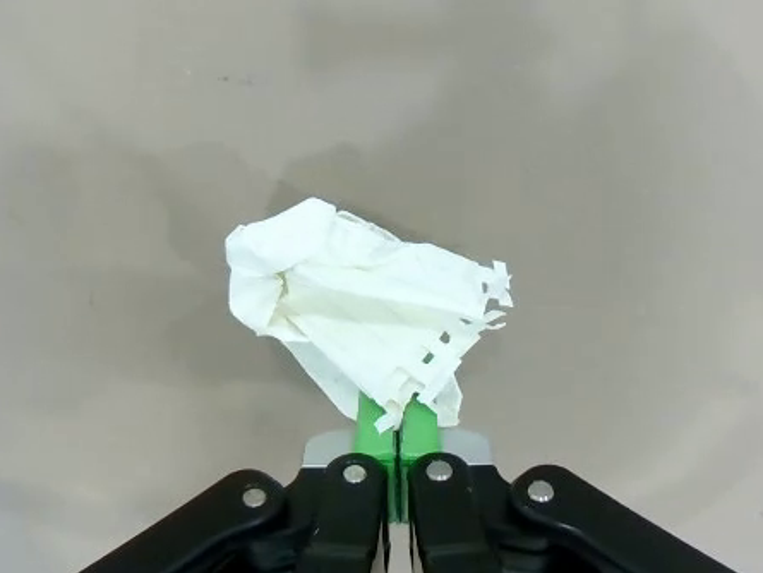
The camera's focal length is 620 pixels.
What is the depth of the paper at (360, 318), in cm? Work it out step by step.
Physical size ≈ 5.4 cm
Opposite edges: (229, 273), (463, 354)
Apparent size = sqrt((463 - 229)^2 + (354 - 273)^2) = 248 px
Distance = focal length * physical size / apparent size = 620 * 5.4 / 248 = 13.5 cm
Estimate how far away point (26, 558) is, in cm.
21.1
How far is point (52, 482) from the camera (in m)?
0.194
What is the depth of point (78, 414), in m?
0.182
